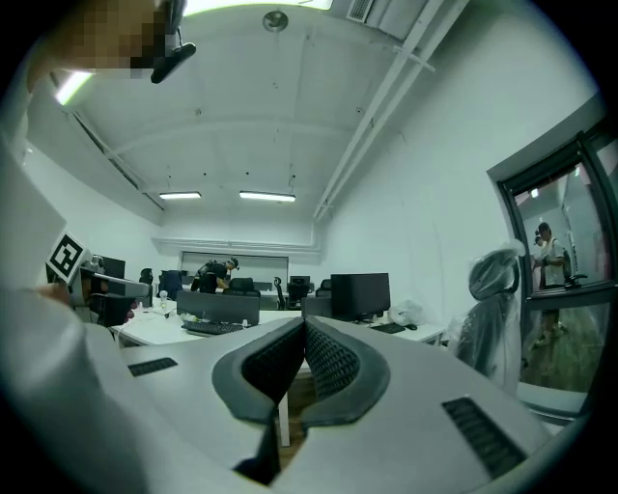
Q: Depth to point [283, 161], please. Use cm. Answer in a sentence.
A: The estimated depth of point [283, 161] from the camera is 272.3 cm.
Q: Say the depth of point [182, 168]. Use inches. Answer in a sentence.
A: The distance from the camera to point [182, 168] is 100.3 in.
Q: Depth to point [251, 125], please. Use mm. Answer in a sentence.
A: Point [251, 125] is at a depth of 1868 mm.
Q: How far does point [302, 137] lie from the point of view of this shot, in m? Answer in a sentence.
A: The distance between the lens and point [302, 137] is 2.185 m.
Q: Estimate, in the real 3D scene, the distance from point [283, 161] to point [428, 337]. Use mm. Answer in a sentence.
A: The distance from point [283, 161] to point [428, 337] is 3337 mm.
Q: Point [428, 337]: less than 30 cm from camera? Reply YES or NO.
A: NO
